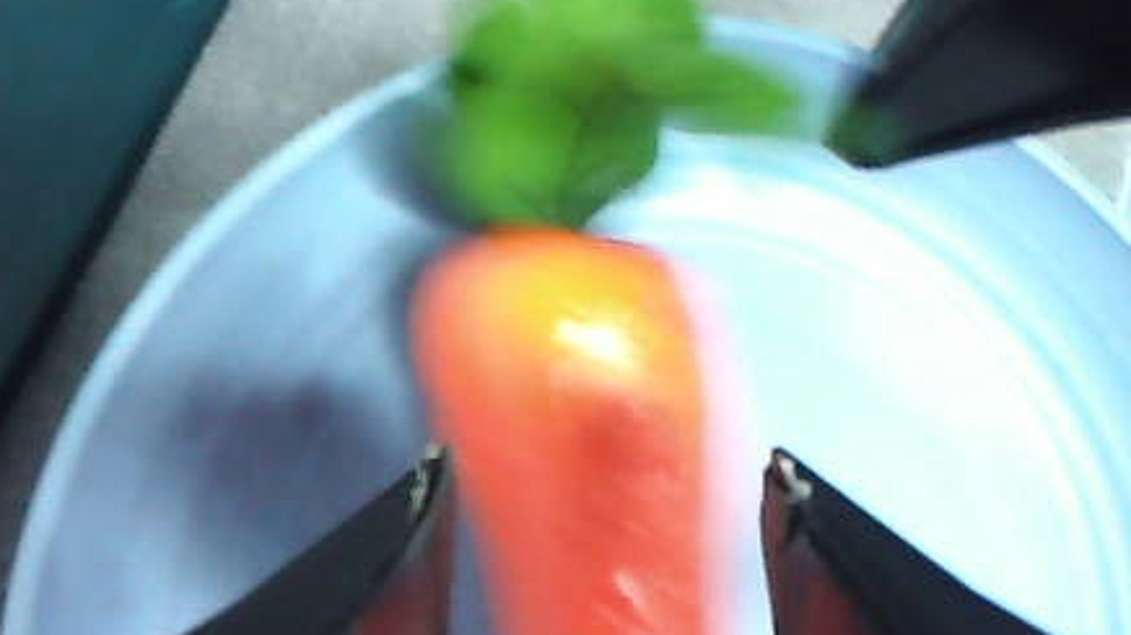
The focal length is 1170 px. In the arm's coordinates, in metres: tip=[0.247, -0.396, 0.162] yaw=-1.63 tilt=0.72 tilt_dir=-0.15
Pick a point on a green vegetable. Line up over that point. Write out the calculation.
Green vegetable: at (582, 50)
Spot straight below the gripper: (585, 543)
Gap right in the image ≈ -0.001 m
Gap up in the image ≈ 0.085 m
Image right, in the arm's axes = (cos(yaw), sin(yaw)) = (cos(-1.63), sin(-1.63)) = (-0.059, -0.998)
Image up, in the arm's axes = (-sin(yaw), cos(yaw)) = (0.998, -0.059)
Move = gap right · image right + gap up · image up = -0.001 · (-0.059, -0.998) + 0.085 · (0.998, -0.059) = (0.085, -0.004) m
Goal = tip + move = (0.247, -0.396) + (0.085, -0.004) = (0.332, -0.400) m
Length of the move = √(0.085² + (-0.004)²) = 0.085 m
Already lined up (within 0.02 m)? 0.085 ≥ 0.02, so no
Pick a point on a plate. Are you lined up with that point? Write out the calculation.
Plate: at (950, 330)
Spot straight below the gripper: (585, 543)
Gap right in the image ≈ 0.089 m
Gap up in the image ≈ 0.056 m
Image right, in the arm's axes = (cos(yaw), sin(yaw)) = (cos(-1.63), sin(-1.63)) = (-0.059, -0.998)
Image up, in the arm's axes = (-sin(yaw), cos(yaw)) = (0.998, -0.059)
Move = gap right · image right + gap up · image up = 0.089 · (-0.059, -0.998) + 0.056 · (0.998, -0.059) = (0.051, -0.092) m
Goal = tip + move = (0.247, -0.396) + (0.051, -0.092) = (0.298, -0.488) m
Length of the move = √(0.051² + (-0.092)²) = 0.105 m
Lined up (within 0.02 m)? 0.105 ≥ 0.02, so no
